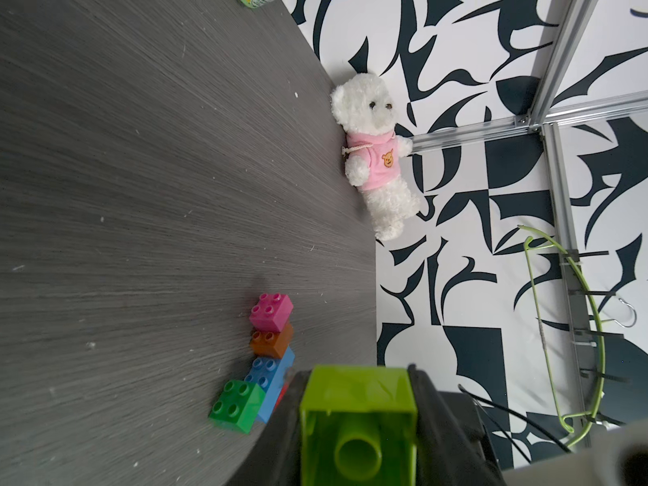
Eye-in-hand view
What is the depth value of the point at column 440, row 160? It's about 72.7 cm away.
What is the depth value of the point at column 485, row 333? It's about 61.0 cm away.
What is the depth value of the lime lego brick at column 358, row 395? It's about 7.7 cm away.
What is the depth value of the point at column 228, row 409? It's about 24.6 cm away.
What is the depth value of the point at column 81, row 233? It's about 17.8 cm away.
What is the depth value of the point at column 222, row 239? It's about 27.0 cm away.
